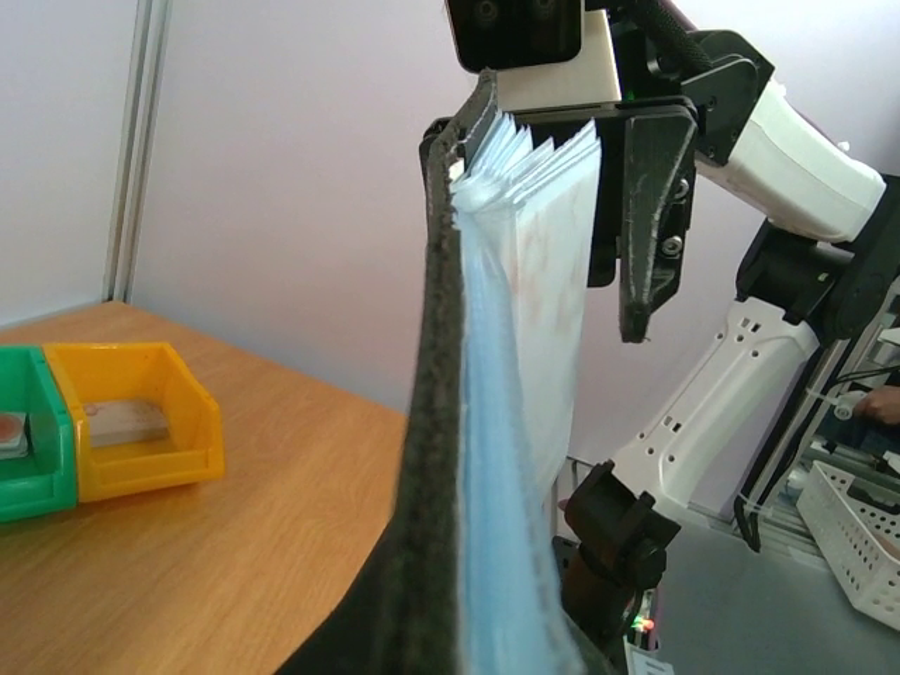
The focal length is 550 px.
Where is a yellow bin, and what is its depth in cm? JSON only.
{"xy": [92, 373], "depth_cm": 56.2}
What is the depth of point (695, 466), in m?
0.455
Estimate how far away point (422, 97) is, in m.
0.714
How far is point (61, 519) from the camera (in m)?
0.447
